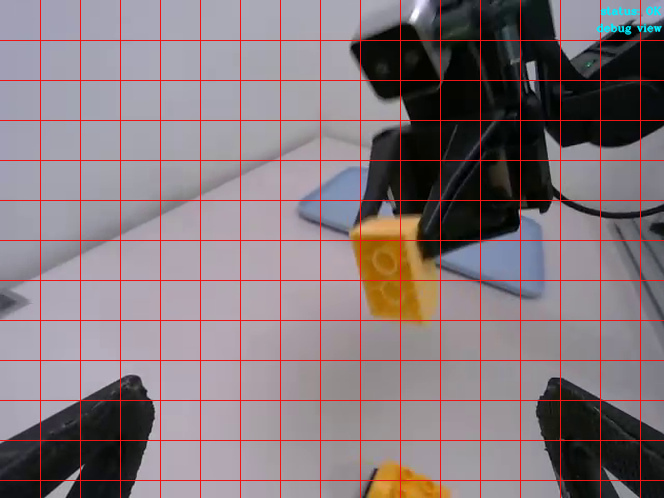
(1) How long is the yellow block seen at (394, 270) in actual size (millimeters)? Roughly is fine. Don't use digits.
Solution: fifty millimetres
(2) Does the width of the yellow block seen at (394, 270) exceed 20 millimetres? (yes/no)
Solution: yes
